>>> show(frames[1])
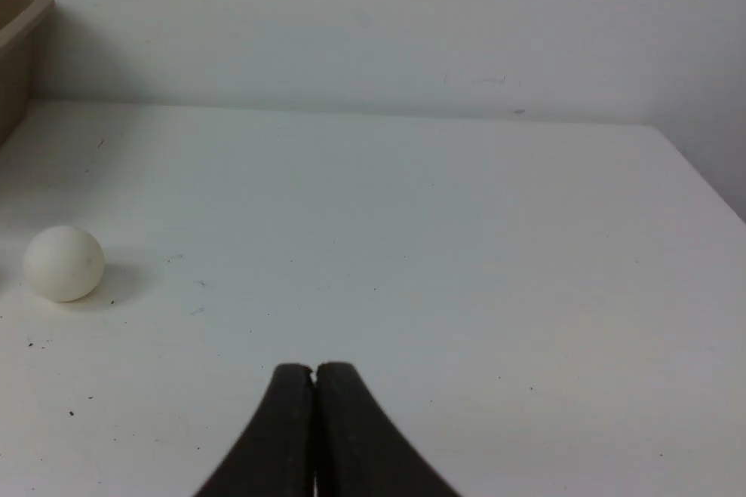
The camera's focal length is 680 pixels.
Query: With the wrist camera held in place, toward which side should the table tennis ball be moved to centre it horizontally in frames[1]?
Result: right
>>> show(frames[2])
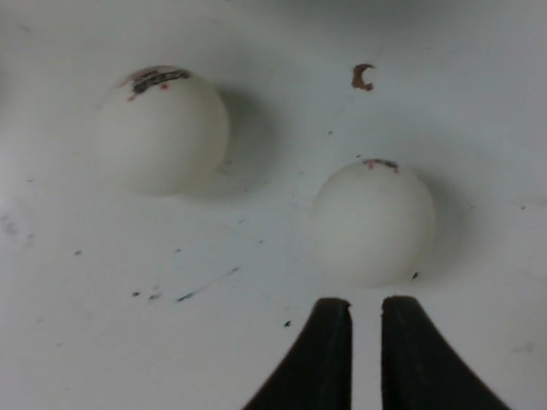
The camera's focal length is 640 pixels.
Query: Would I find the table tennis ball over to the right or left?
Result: right
